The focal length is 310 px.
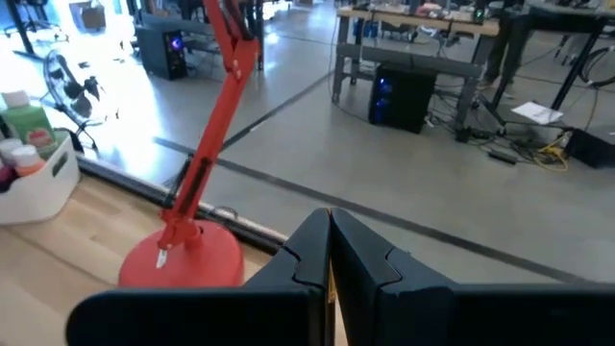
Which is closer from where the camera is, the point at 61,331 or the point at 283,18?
the point at 61,331

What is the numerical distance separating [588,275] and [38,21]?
5734mm

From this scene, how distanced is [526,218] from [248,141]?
6.111 feet

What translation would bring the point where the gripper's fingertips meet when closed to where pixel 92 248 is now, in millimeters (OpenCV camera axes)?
(-302, 89, 315)

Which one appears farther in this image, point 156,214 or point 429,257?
point 429,257

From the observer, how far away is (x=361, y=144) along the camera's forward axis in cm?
239.8

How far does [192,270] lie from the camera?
1.222 feet

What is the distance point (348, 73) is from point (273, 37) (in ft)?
8.120

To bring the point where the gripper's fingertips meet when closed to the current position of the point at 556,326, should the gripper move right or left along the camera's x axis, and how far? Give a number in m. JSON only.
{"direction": "right", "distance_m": 0.019}

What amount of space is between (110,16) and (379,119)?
4012mm

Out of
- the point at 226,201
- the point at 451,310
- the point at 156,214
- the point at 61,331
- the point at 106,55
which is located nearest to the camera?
the point at 451,310

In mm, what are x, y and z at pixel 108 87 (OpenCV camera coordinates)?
(-1978, -820, 3103)

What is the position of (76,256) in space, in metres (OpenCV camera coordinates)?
(-0.305, 0.114, 0.412)

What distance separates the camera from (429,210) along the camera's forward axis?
1.821 metres

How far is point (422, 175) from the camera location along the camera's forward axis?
2.107 metres

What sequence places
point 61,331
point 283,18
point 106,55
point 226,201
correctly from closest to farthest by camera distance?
point 61,331
point 226,201
point 106,55
point 283,18

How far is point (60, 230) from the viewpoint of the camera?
0.448m

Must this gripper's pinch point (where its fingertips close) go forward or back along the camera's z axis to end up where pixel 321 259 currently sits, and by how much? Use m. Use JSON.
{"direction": "back", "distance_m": 0.041}

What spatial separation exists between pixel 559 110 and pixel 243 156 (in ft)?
9.730

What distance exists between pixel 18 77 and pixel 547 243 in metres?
4.479

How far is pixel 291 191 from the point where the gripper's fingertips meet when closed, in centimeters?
178.7

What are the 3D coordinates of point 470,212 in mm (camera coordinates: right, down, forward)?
(958, 249, 1815)

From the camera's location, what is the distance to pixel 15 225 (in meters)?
0.451

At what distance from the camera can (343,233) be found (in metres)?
0.085

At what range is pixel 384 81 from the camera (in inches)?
97.21

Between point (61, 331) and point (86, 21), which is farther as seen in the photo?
point (86, 21)

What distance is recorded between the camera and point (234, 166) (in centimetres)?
207.2
